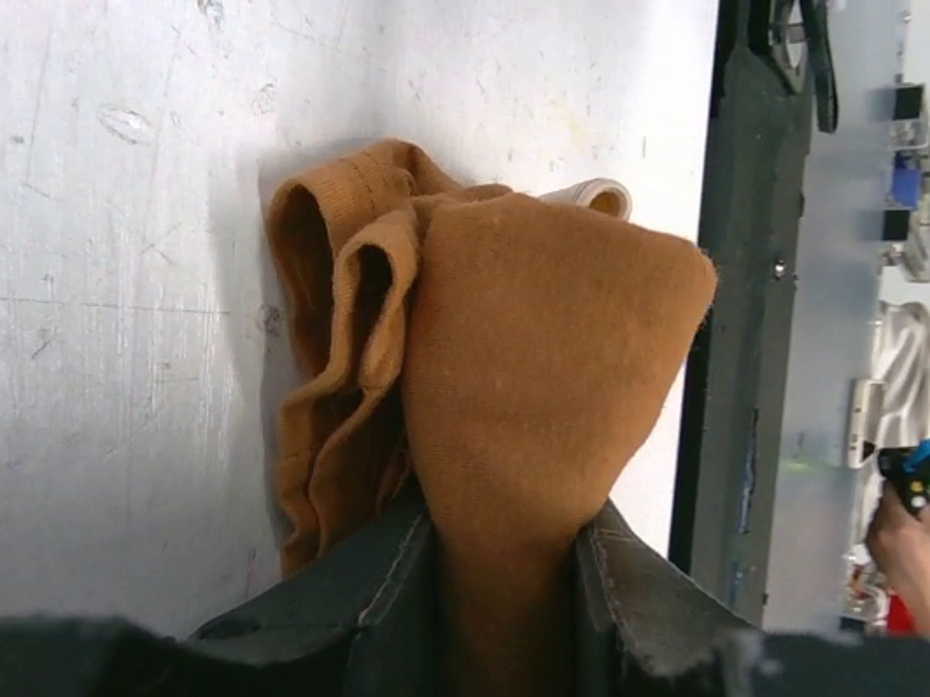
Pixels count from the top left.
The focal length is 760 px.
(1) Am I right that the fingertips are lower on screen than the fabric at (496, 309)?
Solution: Yes.
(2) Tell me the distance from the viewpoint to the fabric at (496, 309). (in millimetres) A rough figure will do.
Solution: It's 107 millimeters away.
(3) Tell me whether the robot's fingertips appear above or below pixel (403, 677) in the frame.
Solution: The robot's fingertips appear above pixel (403, 677) in the frame.
